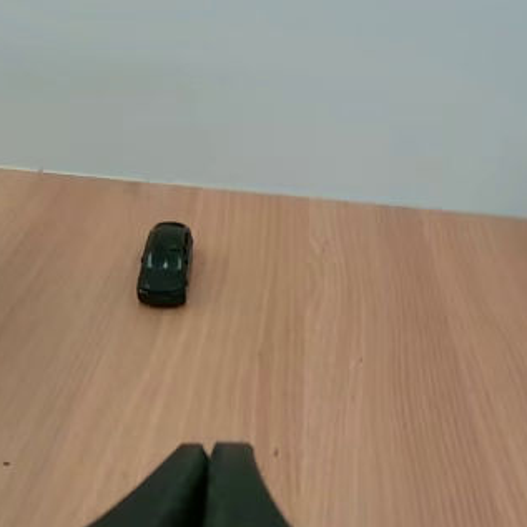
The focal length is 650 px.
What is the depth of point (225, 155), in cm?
46.9
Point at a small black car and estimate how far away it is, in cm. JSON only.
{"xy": [170, 243], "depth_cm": 37.7}
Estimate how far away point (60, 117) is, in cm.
45.6
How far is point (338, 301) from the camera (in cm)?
38.1
